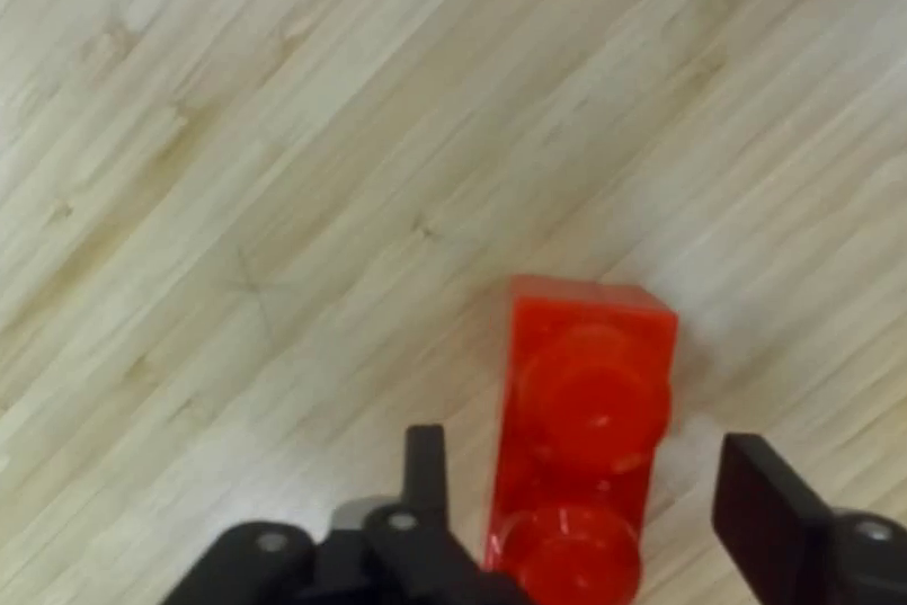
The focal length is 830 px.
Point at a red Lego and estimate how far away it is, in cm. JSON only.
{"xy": [592, 338], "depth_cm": 15.1}
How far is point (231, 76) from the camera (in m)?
0.179
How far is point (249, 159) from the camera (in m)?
0.183
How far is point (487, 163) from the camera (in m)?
0.180
